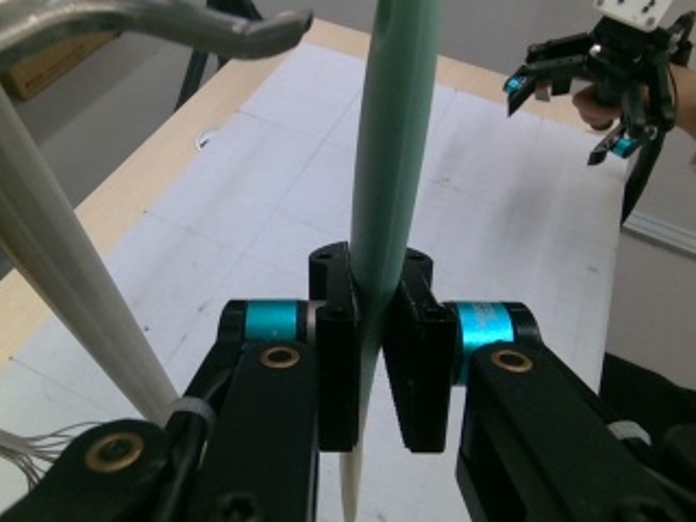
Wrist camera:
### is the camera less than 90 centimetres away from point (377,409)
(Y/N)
Y

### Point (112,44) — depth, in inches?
68

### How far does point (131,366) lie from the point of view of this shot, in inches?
7

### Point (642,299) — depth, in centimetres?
130

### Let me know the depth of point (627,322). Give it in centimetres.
126

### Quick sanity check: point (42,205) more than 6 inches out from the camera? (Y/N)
N

